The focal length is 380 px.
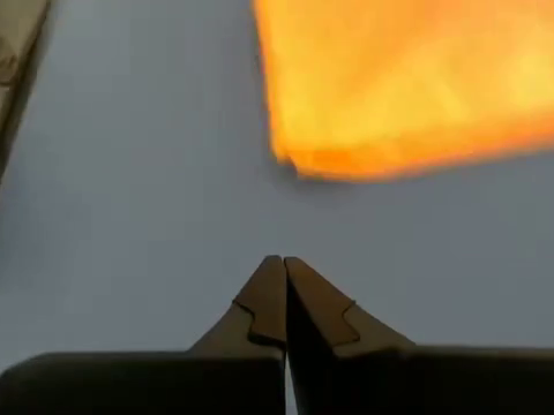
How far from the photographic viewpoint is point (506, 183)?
18.7 centimetres

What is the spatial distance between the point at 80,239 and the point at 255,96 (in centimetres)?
13.0

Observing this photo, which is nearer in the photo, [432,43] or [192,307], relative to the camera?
[192,307]

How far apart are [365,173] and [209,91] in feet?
0.360

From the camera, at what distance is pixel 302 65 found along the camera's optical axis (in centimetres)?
22.7

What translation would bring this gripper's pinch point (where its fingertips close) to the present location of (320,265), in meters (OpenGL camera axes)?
(0.019, -0.008, -0.066)

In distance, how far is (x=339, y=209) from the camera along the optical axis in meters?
0.188

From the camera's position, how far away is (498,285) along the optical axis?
16.5cm

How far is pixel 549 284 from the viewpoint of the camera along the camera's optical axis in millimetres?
164

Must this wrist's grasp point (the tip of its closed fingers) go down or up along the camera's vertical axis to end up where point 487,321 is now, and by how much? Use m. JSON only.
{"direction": "down", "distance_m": 0.027}

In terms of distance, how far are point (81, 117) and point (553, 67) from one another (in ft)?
0.904

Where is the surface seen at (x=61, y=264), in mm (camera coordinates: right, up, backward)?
(-113, -30, -186)

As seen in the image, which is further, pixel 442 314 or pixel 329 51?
pixel 329 51

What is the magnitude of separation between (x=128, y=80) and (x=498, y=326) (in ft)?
0.813

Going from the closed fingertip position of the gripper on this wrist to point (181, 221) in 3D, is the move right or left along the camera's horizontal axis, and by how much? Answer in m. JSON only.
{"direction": "left", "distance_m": 0.050}

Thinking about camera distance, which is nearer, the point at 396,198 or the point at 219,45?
the point at 396,198

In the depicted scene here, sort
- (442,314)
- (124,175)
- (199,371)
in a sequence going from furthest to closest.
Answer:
1. (124,175)
2. (442,314)
3. (199,371)

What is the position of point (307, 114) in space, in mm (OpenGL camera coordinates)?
(16, 51, -208)

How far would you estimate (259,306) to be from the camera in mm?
73

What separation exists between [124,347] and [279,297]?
0.395ft

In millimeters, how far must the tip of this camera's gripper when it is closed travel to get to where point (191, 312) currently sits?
78

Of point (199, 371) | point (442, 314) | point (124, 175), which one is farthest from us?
point (124, 175)

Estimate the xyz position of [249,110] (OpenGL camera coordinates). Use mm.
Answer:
(-17, 58, -223)

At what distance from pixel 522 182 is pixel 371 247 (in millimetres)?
79

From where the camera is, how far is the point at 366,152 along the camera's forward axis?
19.7 centimetres

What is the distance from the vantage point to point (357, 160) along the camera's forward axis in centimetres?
19.7

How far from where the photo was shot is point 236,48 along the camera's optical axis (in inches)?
9.80
